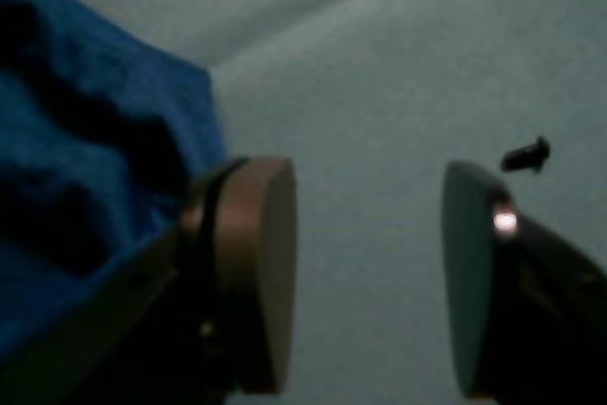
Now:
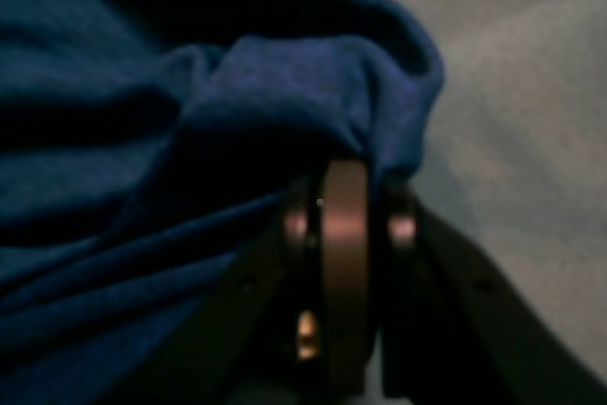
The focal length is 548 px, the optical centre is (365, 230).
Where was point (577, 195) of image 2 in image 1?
[343, 145]
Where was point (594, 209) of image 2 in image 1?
[356, 152]
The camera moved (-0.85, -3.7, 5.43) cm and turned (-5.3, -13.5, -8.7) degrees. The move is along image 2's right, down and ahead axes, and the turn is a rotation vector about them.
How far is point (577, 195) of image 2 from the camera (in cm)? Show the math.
Match in image 1: (343, 145)
Lens distortion: small
Corrected for the turn = (343, 145) rotated by (5.3, 13.5, 8.7) degrees = (492, 97)
Disparity in y = 97 - 195 = -98 px
Pixels from centre = 97 - 230 = -133 px
Depth = (focal length * move down - pixels from centre * move ahead) / disparity = (548 * (-3.7) - (-133) * 5.43) / (-98) = (-2027.6 - (-722.19)) / (-98) = -1305.41 / (-98) = 13.3 cm
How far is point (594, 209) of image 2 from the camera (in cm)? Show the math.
Match in image 1: (356, 152)
Lens distortion: small
Corrected for the turn = (356, 152) rotated by (5.3, 13.5, 8.7) degrees = (504, 106)
Disparity in y = 106 - 209 = -103 px
Pixels from centre = 106 - 230 = -124 px
Depth = (focal length * move down - pixels from centre * move ahead) / disparity = (548 * (-3.7) - (-124) * 5.43) / (-103) = (-2027.6 - (-673.32)) / (-103) = -1354.28 / (-103) = 13.1 cm
